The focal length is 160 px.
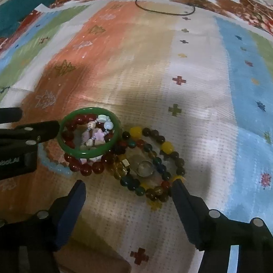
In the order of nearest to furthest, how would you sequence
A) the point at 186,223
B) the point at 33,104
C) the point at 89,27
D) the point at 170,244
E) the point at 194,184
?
1. the point at 186,223
2. the point at 170,244
3. the point at 194,184
4. the point at 33,104
5. the point at 89,27

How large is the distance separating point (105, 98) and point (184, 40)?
19.6 cm

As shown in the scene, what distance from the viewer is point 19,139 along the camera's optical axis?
0.087 m

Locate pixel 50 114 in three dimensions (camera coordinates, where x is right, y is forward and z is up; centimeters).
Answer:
(-12.0, 20.0, 3.3)

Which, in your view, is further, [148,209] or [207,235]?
[148,209]

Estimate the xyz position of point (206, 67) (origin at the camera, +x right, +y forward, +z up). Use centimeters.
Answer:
(11.4, 22.6, 11.4)

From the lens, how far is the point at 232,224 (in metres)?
0.065

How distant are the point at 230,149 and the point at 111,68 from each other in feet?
0.666

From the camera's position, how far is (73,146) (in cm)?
17.2

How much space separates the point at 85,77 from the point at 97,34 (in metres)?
0.133

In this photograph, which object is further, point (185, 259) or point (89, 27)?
point (89, 27)

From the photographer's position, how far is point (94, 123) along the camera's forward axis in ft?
0.598

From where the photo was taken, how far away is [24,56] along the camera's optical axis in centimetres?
27.6

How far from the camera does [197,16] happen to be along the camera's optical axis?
316 millimetres

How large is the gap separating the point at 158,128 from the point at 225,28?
1.180 ft

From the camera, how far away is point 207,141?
0.565 feet

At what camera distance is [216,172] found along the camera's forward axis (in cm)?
15.7
